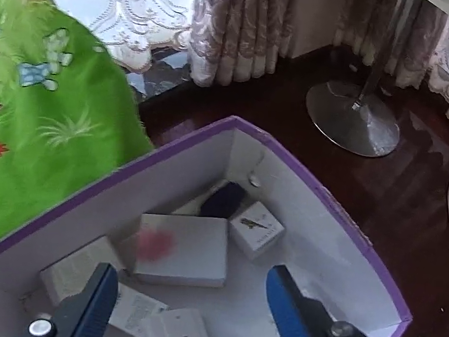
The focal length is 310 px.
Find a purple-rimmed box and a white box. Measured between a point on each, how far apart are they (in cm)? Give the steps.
Purple-rimmed box: at (335, 266), depth ≈ 25.3 cm
White box: at (178, 251), depth ≈ 29.5 cm
Difference in the image plane ≈ 14.6 cm
Depth difference = 29.5 - 25.3 = 4.2 cm
Distance = √(difference in the image plane² + depth difference²) = √(14.6² + 4.2²) = 15.2 cm
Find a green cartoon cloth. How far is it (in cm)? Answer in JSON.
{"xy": [21, 114], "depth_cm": 29.3}
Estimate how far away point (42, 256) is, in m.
0.263
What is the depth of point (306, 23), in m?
1.047
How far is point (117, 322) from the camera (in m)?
0.253
